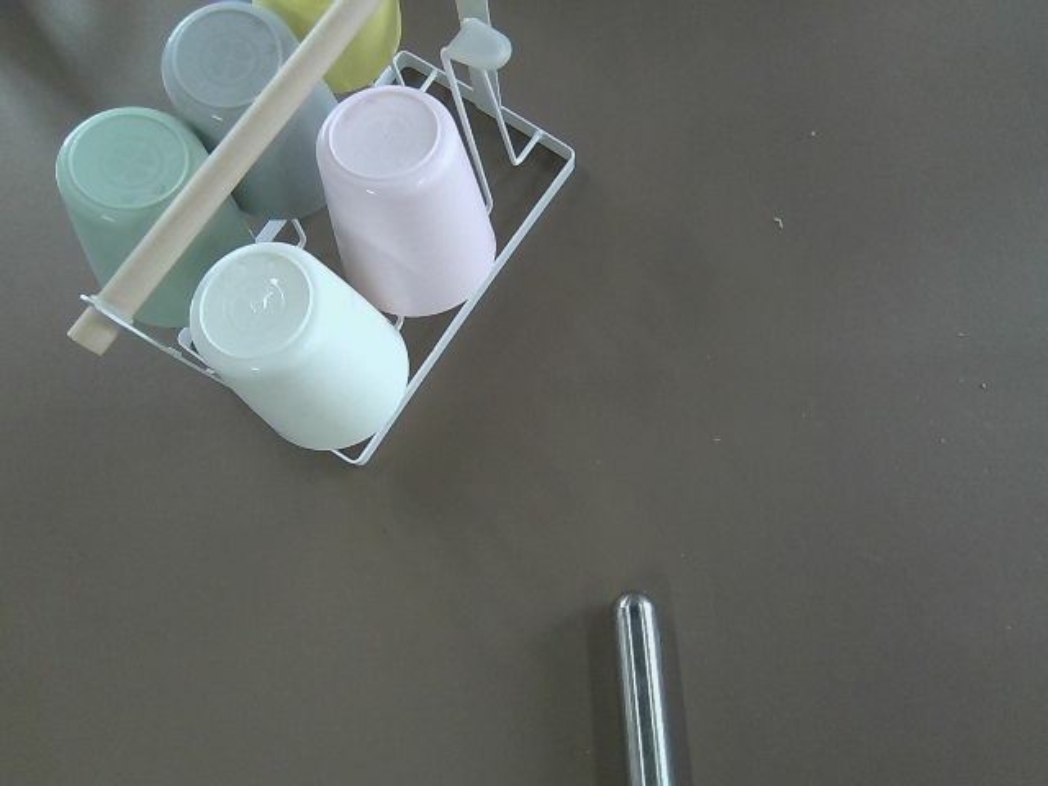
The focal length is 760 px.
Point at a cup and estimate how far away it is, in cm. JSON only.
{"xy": [285, 331], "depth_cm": 28.6}
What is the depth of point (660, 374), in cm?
44.6
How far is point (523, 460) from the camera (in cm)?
44.0
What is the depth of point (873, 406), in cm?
43.8
